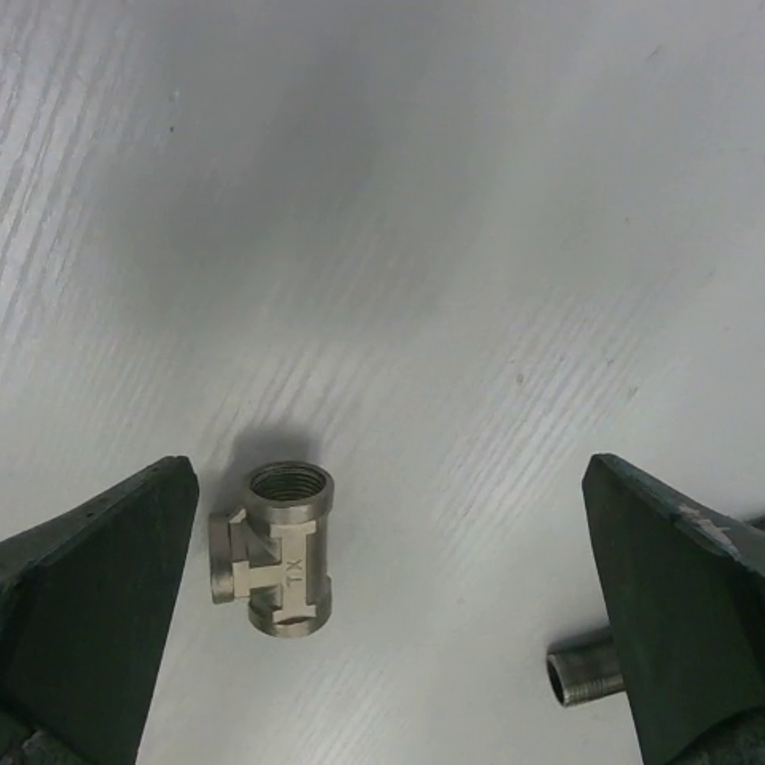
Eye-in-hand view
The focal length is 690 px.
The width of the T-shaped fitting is 1.3 in.
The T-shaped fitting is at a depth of 7.5 in.
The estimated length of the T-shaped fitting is 2.0 in.
